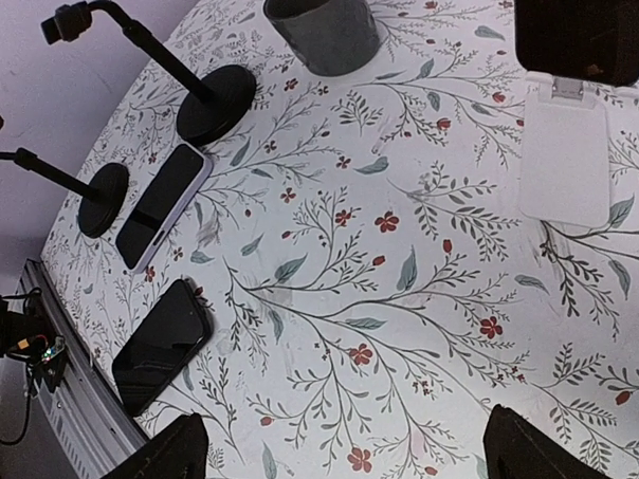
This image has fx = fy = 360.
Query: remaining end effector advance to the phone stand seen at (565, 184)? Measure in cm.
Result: ~14.6 cm
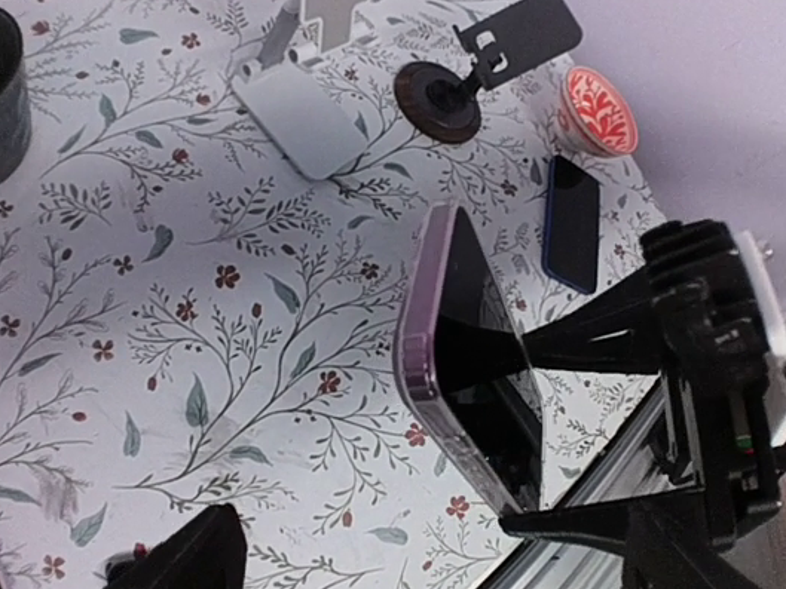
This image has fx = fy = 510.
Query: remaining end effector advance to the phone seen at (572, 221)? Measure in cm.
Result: ~41.4 cm
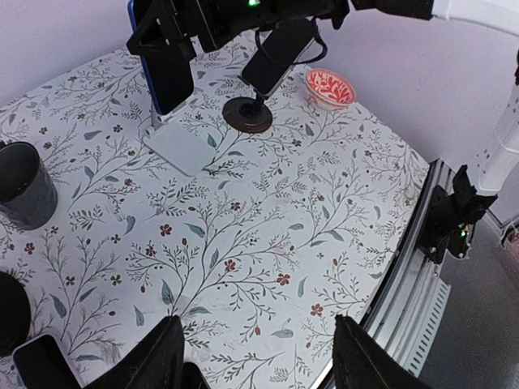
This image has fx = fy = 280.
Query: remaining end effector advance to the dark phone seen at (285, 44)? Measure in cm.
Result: ~39.7 cm
